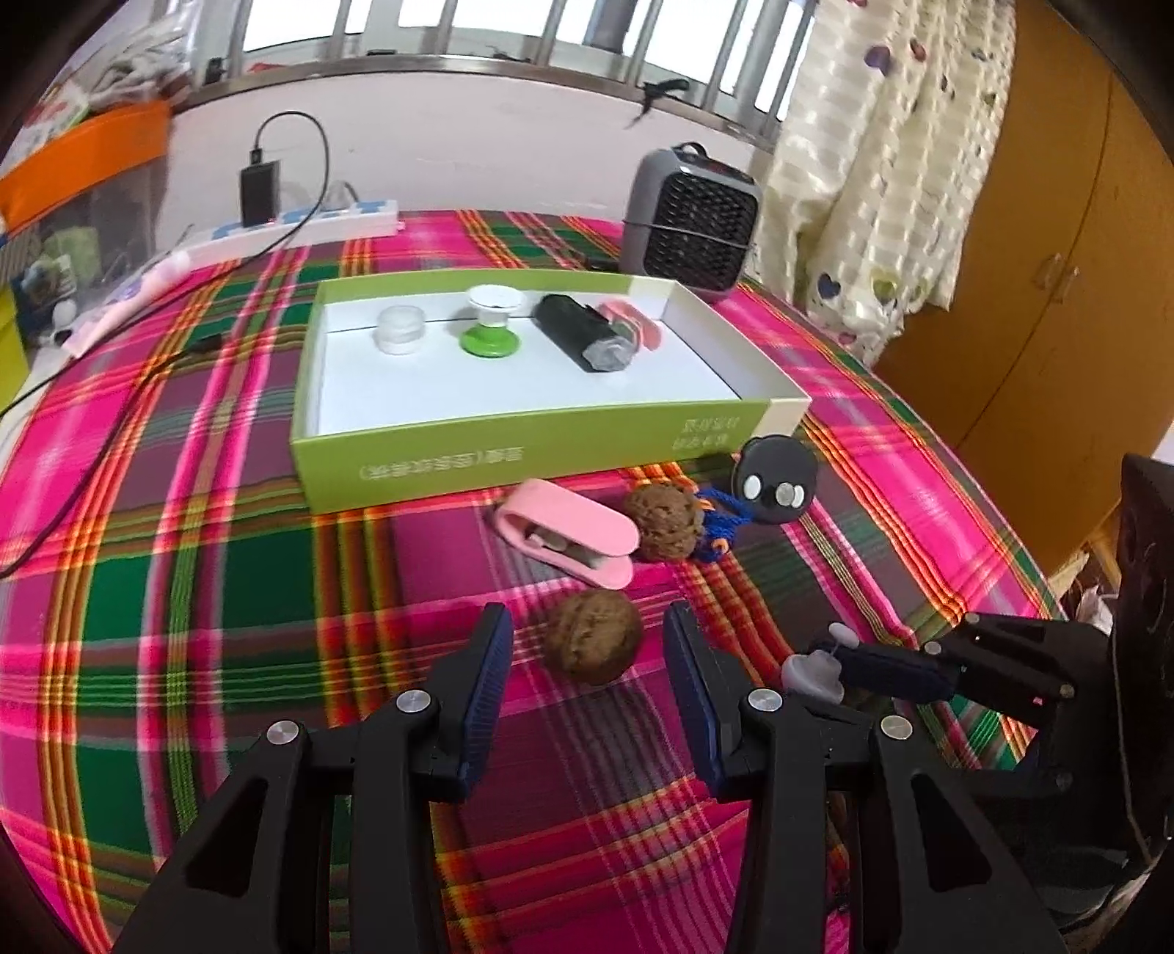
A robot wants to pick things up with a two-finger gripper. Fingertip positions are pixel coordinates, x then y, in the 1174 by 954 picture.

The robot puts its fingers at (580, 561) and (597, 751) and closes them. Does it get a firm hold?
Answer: No

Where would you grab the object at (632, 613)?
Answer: [[517, 608], [657, 685]]

